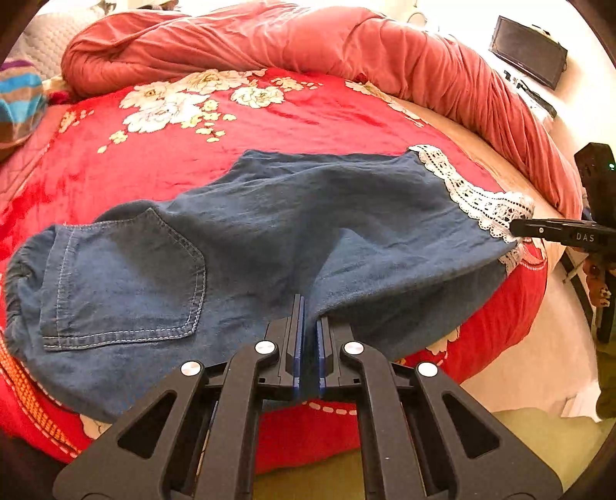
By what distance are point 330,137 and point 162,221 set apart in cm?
26.4

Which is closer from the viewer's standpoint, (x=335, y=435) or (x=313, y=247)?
(x=335, y=435)

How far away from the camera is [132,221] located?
5.47 inches

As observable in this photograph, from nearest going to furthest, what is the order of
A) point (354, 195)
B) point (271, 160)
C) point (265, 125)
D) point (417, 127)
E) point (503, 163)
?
point (354, 195) → point (271, 160) → point (265, 125) → point (417, 127) → point (503, 163)

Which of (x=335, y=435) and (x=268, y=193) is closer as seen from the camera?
(x=335, y=435)

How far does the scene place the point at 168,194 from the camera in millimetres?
194

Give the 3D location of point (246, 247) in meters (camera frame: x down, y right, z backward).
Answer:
(0.001, -0.038, -0.143)

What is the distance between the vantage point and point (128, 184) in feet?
0.637

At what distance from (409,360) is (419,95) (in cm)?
79.1

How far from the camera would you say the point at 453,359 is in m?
0.148

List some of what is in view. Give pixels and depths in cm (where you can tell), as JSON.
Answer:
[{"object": "red floral blanket", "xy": [239, 123], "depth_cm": 30.0}, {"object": "dark screen", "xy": [528, 49]}]

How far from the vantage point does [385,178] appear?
21.4cm

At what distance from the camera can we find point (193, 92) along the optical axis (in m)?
0.363

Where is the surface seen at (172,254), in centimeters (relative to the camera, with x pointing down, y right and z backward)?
(0.5, -8.7, -13.4)

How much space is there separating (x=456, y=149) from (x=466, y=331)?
400 millimetres

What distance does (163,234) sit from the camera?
0.136 meters

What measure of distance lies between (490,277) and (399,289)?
0.451 ft

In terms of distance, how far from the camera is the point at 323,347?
8.2 cm
